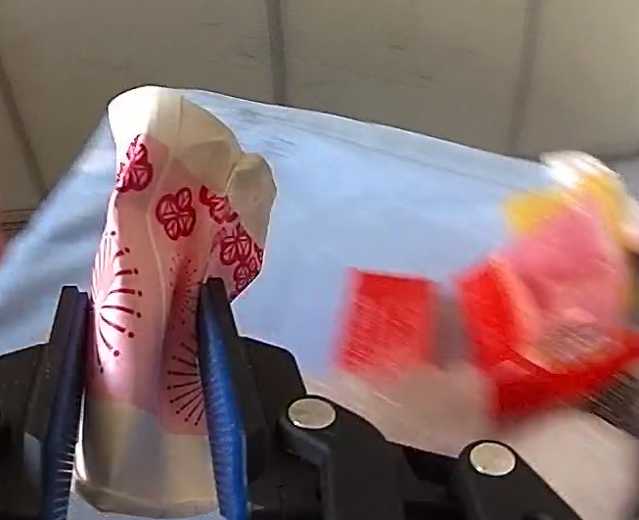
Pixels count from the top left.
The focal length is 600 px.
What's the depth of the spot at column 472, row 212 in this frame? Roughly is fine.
Approximately 34 cm
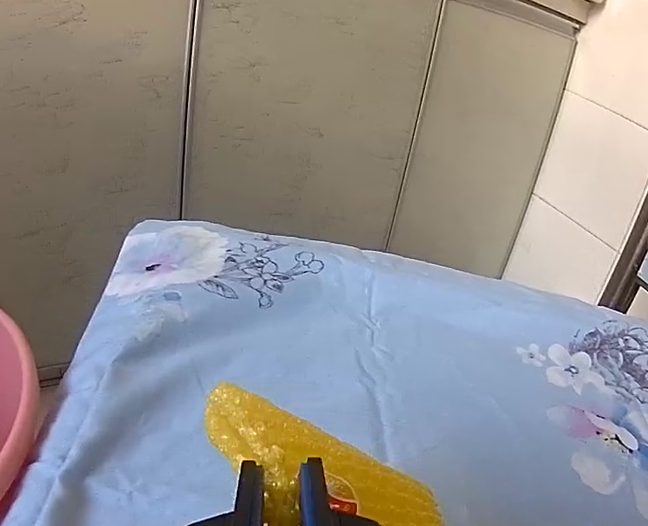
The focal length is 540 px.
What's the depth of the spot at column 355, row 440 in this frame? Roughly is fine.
Approximately 26 cm
